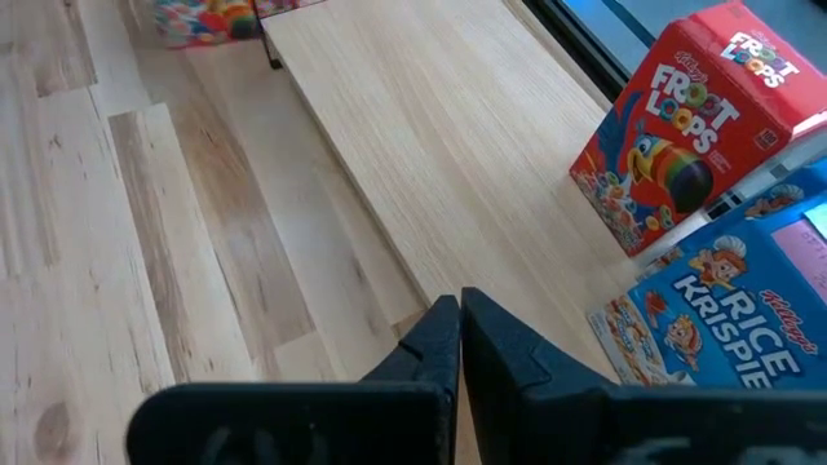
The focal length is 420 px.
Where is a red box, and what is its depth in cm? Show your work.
Location: (685, 123)
Edges: (648, 54), (737, 182)
Apparent size = sqrt((737 - 648)**2 + (182 - 54)**2) = 156 px
Real size ~ 7.3 cm
Depth = focal length * real size / apparent size = 420 * 7.3 / 156 = 19.7 cm
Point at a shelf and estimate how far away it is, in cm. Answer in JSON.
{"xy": [427, 116], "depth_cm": 30.6}
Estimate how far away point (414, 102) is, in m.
0.310
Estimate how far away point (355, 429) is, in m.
0.036
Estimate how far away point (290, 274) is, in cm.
29.0
